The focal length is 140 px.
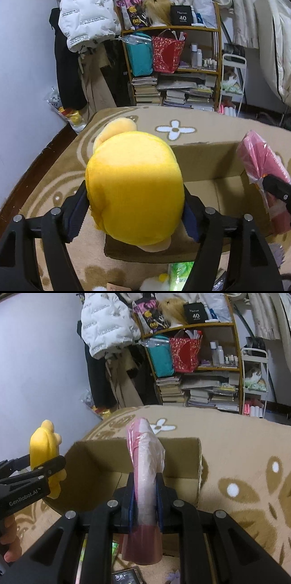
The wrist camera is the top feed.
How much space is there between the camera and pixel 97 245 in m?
0.20

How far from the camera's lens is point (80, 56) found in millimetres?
752

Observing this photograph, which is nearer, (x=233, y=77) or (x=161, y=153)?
(x=161, y=153)

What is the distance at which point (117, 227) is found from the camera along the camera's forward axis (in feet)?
0.28

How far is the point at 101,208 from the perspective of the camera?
8.8cm

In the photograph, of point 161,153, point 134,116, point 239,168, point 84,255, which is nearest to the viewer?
point 161,153

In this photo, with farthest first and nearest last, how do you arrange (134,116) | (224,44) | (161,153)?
(224,44), (134,116), (161,153)

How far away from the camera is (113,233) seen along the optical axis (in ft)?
0.28

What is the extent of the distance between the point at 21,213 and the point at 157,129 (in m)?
0.47

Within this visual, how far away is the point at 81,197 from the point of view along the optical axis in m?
0.08

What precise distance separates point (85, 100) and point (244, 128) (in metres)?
1.03

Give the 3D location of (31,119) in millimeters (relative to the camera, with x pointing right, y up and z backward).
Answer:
(-842, 198, -798)

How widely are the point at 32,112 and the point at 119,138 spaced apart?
1.10 m

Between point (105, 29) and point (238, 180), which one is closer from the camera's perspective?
point (238, 180)

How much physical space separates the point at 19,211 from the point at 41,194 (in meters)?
0.10

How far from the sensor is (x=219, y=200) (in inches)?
9.27

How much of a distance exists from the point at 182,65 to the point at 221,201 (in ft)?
3.32

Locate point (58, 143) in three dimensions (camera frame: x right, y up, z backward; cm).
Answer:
(-77.2, 1.9, -109.4)

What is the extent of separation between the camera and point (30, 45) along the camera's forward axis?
56.3 cm

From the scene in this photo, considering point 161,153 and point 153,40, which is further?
point 153,40

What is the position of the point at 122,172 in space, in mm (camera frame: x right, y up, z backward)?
(-14, -17, -88)

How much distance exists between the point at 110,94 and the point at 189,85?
0.62 meters

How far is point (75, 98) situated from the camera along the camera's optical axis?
0.91 metres
